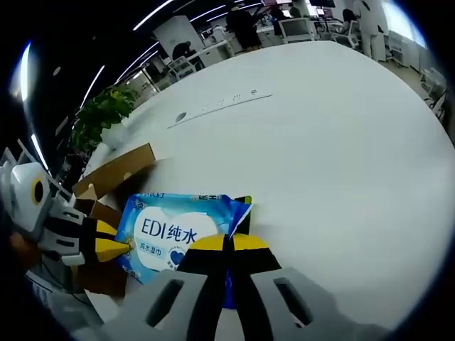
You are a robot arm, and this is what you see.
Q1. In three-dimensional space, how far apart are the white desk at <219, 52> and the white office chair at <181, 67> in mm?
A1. 876 mm

